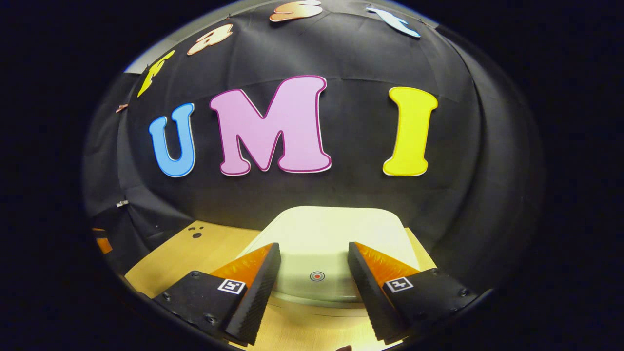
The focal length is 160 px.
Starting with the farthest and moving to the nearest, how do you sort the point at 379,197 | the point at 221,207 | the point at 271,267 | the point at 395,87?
the point at 221,207 → the point at 379,197 → the point at 395,87 → the point at 271,267

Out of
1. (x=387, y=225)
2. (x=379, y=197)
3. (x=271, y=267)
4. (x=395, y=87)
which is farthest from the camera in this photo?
(x=379, y=197)

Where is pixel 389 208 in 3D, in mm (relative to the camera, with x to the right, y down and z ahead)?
(267, 112, 487)

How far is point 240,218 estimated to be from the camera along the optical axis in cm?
59.4

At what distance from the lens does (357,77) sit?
297 millimetres

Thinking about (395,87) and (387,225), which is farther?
(395,87)

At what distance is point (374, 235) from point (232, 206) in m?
0.541

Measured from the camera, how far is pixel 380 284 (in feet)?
0.223

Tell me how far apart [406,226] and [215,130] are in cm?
79.4

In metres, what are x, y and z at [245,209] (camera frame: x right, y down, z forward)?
(-0.255, 0.126, 0.552)

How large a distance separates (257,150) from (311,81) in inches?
10.02

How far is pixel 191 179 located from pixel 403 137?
0.748 m

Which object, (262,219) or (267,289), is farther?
(262,219)

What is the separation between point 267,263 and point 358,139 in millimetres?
368

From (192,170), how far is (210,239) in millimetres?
363

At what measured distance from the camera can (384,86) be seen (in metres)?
0.295

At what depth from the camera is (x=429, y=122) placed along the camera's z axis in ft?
1.032

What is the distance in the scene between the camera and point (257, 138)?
393mm

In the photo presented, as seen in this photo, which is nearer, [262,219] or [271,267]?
[271,267]

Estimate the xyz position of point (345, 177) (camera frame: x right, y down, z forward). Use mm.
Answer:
(94, -10, 434)

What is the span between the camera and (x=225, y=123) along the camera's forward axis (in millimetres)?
374

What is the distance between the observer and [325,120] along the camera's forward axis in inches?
14.22

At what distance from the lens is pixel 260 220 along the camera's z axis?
58.4 centimetres
